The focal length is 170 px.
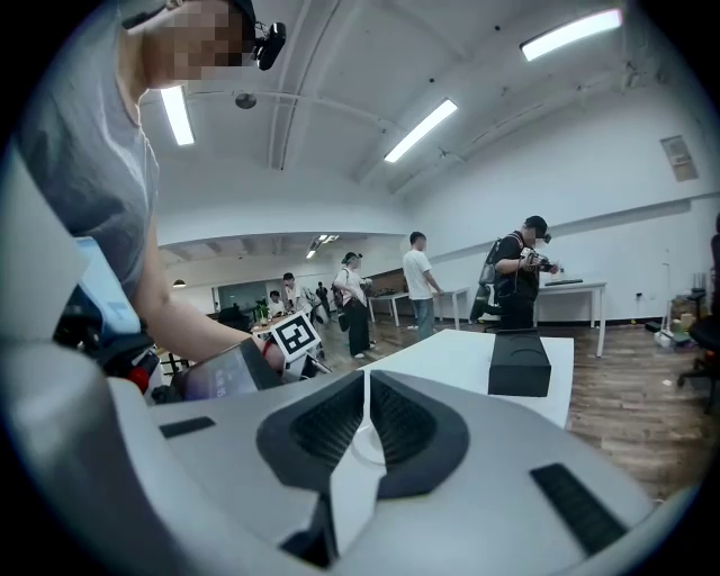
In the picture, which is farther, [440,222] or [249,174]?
[440,222]

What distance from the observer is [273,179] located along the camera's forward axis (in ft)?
7.68

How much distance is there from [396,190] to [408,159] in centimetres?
84.5

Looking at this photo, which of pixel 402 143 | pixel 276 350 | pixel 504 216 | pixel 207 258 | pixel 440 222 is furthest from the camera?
pixel 207 258

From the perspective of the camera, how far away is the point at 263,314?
79.65 inches

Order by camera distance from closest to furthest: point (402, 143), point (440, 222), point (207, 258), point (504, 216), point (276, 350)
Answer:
point (276, 350) < point (402, 143) < point (504, 216) < point (440, 222) < point (207, 258)

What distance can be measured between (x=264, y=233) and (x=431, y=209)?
314.6 centimetres

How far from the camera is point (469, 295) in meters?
2.94

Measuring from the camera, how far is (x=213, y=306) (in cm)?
408.3

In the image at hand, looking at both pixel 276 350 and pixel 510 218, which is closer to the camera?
pixel 276 350

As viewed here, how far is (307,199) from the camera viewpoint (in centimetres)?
265.6

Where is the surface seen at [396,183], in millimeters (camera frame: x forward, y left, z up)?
(3330, -715, 2244)

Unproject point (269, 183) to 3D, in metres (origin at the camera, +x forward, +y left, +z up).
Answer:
(2.314, 1.533, 1.683)

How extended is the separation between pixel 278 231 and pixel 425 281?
229.6 centimetres

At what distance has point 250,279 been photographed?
14.762 feet

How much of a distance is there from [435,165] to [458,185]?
53.7cm

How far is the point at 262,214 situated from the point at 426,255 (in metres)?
3.25

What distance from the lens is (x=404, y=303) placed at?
435.8 cm

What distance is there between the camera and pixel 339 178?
2.93m

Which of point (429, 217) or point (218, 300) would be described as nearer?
point (429, 217)

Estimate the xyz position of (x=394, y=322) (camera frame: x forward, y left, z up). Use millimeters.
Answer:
(4214, -777, -891)

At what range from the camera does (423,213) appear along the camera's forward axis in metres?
3.39

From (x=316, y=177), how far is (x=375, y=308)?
12.243 ft
